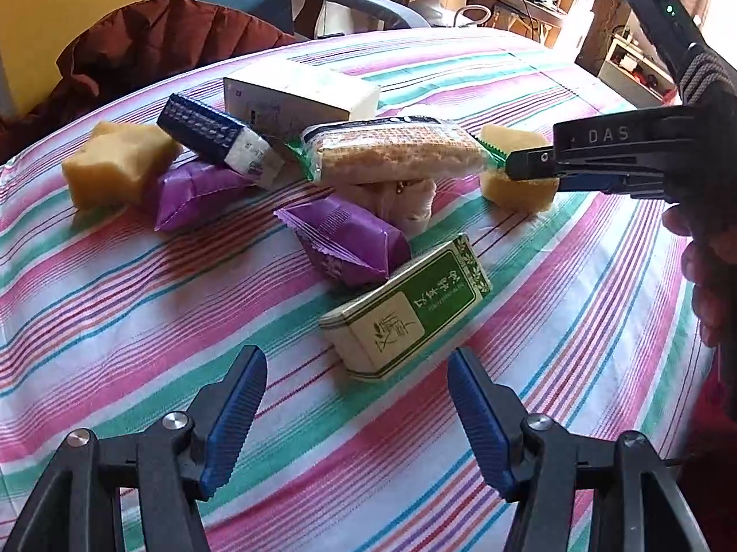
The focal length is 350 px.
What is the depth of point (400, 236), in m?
0.16
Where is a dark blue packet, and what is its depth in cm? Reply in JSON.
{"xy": [218, 138], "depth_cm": 16.5}
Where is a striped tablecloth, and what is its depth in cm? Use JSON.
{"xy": [78, 315], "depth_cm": 14.0}
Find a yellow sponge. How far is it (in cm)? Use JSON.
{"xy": [118, 164], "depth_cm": 16.6}
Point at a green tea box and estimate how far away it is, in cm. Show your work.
Position in the image: (406, 310)
Opposite edges: (390, 278), (429, 341)
Apparent size = √((429 - 390)² + (341 - 278)²) = 74 px
Physical size ≈ 2.9 cm
Distance from the camera = focal length · physical size / apparent size = 350 · 2.9 / 74 = 13.7 cm
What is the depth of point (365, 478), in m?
0.12
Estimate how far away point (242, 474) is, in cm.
11.3
